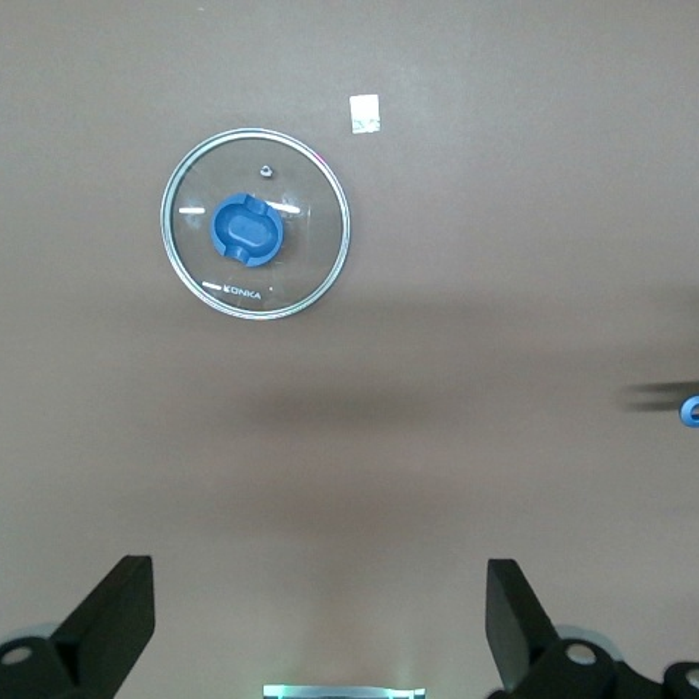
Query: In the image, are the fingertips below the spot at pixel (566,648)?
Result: no
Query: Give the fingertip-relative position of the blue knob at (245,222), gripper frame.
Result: left 8.6 cm / up 14.7 cm / forward 32.5 cm
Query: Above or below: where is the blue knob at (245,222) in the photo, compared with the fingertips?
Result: above
